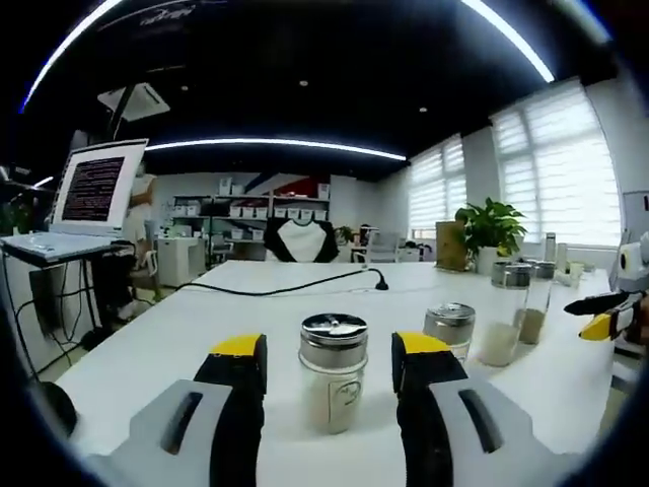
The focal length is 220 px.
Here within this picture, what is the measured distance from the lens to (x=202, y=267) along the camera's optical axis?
11.195ft

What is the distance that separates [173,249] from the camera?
8.160ft

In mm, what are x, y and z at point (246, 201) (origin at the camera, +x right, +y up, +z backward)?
(-2010, 945, -4712)

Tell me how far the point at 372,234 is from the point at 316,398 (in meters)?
2.522

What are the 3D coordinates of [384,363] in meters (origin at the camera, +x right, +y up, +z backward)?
(0.061, -0.140, -0.211)

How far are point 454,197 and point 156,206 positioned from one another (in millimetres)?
6490

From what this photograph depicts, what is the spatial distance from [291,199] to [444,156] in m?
3.434

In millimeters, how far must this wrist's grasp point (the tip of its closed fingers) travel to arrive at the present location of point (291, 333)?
192

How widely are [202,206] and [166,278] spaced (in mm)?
1462

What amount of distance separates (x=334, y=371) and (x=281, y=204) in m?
5.007

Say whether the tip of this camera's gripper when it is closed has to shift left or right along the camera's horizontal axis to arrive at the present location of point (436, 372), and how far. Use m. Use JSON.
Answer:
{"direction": "right", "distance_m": 0.040}

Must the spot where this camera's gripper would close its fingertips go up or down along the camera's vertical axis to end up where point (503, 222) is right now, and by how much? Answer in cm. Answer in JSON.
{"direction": "up", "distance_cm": 13.1}

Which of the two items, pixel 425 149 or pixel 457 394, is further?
pixel 425 149

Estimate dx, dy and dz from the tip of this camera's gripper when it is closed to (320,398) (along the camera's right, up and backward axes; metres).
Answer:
(-0.005, -0.053, 0.012)

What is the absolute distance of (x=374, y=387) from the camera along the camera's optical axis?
16.8cm

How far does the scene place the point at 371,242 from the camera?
2.568m

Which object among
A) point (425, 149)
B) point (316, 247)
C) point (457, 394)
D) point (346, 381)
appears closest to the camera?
point (457, 394)

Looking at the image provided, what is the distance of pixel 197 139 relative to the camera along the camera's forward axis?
2974 mm

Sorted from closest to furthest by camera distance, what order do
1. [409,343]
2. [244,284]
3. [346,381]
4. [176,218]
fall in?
[409,343], [346,381], [244,284], [176,218]

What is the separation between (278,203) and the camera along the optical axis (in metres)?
4.868

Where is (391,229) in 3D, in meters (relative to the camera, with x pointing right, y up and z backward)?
(1.406, 0.271, -4.860)

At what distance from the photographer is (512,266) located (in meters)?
0.170

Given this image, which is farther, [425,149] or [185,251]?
[425,149]

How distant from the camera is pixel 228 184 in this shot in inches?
177.38

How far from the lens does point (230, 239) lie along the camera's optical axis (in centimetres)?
454.8

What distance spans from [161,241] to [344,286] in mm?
3123

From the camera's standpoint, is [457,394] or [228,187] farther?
[228,187]
